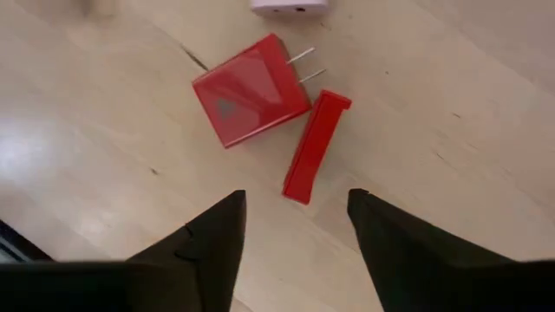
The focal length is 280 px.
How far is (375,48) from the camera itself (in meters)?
0.160

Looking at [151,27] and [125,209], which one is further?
[125,209]

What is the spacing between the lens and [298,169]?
15.5 cm

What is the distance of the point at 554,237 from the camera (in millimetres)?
163

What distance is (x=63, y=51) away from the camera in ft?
0.664

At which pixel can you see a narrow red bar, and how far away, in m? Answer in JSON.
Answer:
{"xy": [316, 145], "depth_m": 0.152}

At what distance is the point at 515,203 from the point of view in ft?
0.538

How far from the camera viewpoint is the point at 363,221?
0.094 m

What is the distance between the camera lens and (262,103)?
0.152 m

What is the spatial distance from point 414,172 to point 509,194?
5.4 cm

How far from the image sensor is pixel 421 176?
17.2 cm

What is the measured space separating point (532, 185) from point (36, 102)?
0.344 m

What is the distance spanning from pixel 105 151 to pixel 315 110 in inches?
6.58

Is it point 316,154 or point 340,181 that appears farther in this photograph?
point 340,181

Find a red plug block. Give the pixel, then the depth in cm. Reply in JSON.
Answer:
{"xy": [250, 91], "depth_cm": 15.2}

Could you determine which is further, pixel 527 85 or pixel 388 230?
pixel 527 85

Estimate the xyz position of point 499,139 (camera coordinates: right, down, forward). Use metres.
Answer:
(0.126, -0.008, 0.158)

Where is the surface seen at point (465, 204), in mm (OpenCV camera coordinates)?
(115, 31, 170)

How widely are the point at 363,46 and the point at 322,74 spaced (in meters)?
0.028
